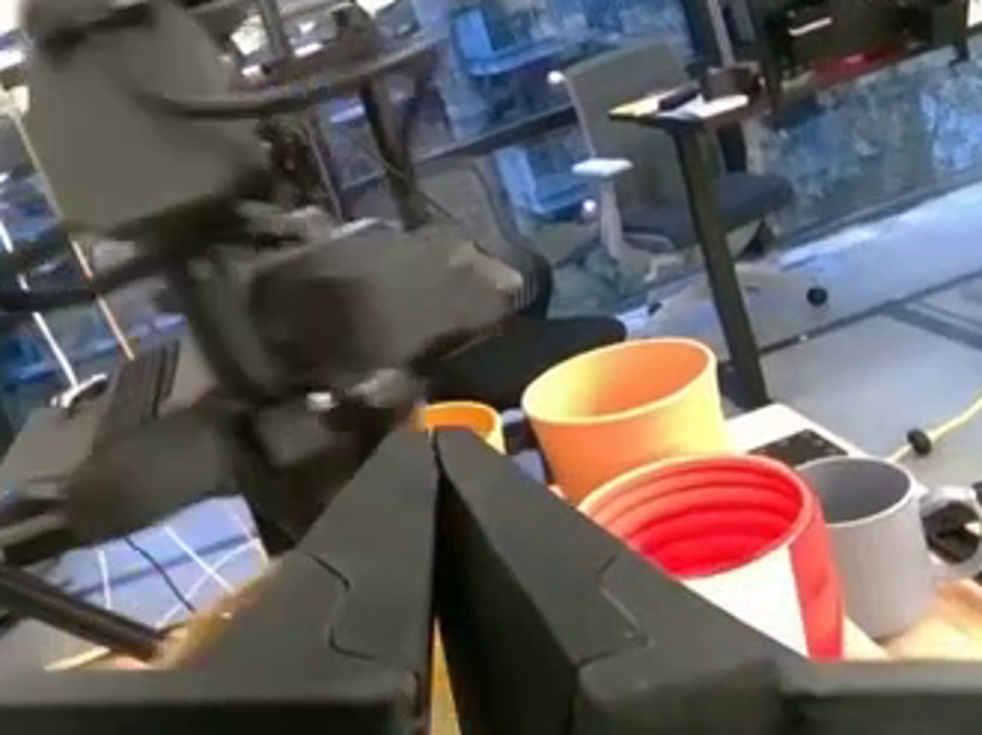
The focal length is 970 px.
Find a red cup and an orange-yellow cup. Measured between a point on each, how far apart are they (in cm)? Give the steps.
Red cup: pixel (718, 513), depth ≈ 36.5 cm
Orange-yellow cup: pixel (590, 429), depth ≈ 39.8 cm
Difference across the image ≈ 4.9 cm
Depth difference = 39.8 - 36.5 = 3.3 cm
Distance = √(difference across the image² + depth difference²) = √(4.9² + 3.3²) = 5.9 cm
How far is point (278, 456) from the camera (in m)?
0.31
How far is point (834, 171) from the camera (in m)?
3.80
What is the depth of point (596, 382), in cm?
45.8
